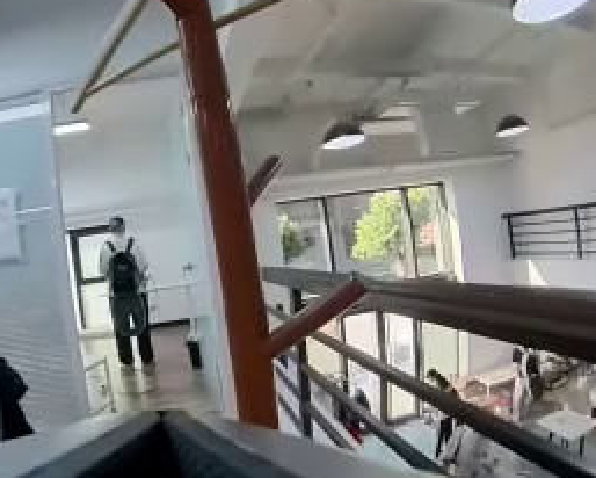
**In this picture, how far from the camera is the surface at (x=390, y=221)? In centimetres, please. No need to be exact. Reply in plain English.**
The distance between the lens and the surface at (x=390, y=221) is 611 cm.

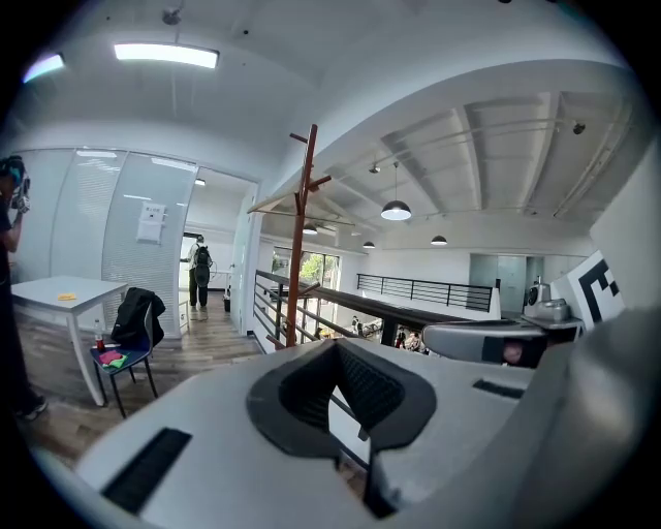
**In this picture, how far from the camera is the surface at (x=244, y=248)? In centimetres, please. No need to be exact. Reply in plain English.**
The distance between the lens and the surface at (x=244, y=248) is 220 cm.

